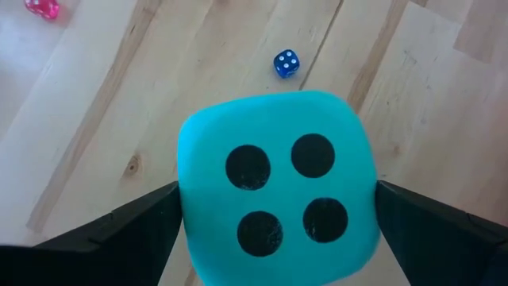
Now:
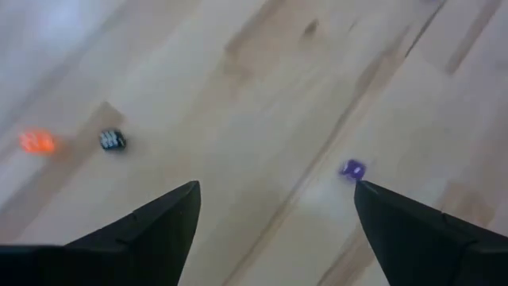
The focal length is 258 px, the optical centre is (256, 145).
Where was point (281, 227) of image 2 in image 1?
out of view
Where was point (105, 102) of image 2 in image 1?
out of view
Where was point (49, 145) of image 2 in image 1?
out of view
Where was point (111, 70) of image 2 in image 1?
out of view
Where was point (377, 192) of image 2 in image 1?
on the gripper
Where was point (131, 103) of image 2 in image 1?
out of view
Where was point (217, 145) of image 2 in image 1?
out of view
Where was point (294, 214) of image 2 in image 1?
out of view
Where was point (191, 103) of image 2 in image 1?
out of view
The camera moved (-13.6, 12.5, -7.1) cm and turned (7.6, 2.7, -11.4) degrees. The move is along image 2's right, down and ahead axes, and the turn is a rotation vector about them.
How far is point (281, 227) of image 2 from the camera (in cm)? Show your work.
Match in image 1: out of view, so can't triangulate
Depth ≈ 19.7 cm
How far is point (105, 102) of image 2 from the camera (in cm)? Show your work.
Match in image 1: out of view, so can't triangulate
Depth ≈ 20.8 cm
